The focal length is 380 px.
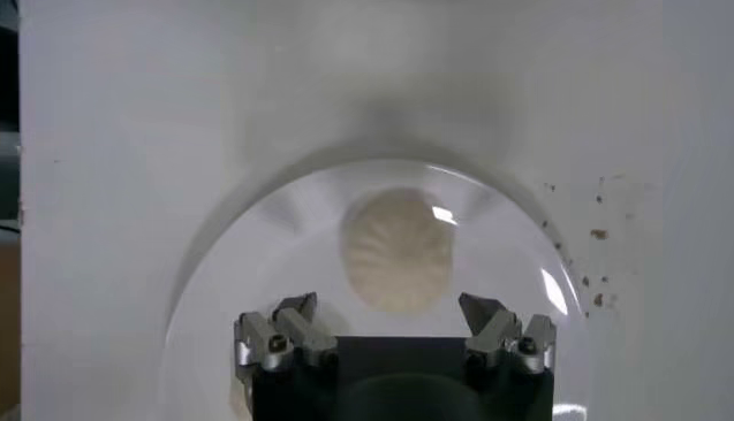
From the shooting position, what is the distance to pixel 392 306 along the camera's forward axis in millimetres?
289

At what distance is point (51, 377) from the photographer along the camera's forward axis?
26.6cm

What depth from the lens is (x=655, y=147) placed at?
0.315 m

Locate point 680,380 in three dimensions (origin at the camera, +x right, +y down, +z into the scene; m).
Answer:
(0.269, 0.146, 0.317)

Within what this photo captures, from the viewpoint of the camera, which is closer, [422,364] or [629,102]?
[422,364]

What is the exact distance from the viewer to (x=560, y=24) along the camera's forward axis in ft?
1.008

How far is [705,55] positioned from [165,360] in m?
0.497

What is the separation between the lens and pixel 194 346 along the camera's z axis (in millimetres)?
264

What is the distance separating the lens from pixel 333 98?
0.288 metres

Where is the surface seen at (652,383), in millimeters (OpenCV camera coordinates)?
(243, 147, 314)

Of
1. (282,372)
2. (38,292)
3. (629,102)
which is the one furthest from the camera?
(629,102)

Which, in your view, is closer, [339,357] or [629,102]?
[339,357]

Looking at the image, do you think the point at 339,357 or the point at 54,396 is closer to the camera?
the point at 339,357

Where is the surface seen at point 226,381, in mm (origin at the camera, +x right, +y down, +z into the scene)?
(-102, 124, 272)

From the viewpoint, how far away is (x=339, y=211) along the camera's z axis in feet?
0.913

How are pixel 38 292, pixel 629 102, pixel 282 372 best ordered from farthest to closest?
pixel 629 102 > pixel 38 292 > pixel 282 372

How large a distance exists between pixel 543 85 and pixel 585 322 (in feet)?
0.651

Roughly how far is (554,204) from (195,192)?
281 mm

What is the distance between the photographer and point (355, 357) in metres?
0.153

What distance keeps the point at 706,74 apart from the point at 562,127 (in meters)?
0.143

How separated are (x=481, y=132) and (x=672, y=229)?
0.617 feet

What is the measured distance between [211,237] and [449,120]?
0.664 feet

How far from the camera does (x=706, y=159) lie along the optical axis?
1.050 ft
